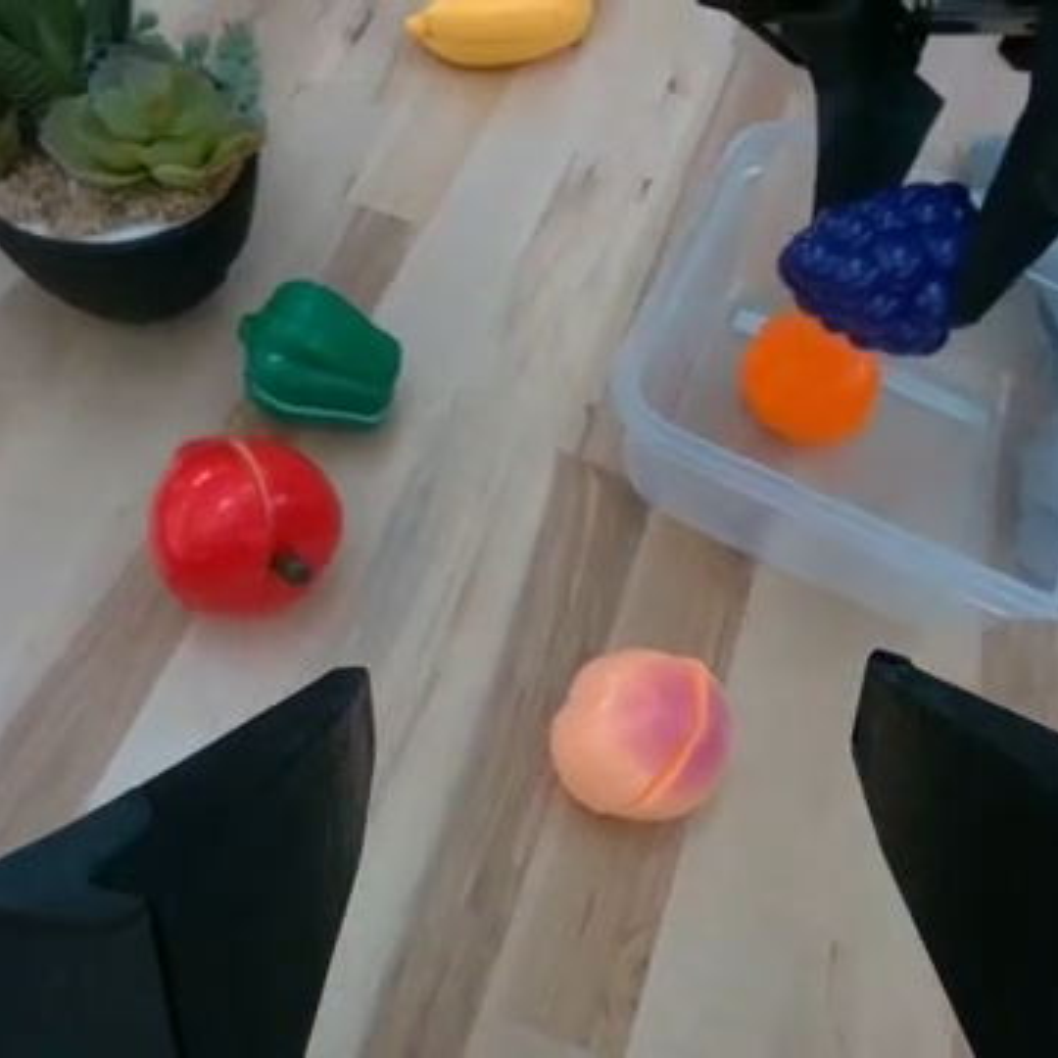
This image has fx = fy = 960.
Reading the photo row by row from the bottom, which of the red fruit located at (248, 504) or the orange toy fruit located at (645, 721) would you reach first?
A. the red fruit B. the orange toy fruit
B

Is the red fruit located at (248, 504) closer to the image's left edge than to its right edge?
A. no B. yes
B

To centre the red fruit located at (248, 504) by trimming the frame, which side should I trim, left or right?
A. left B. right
B

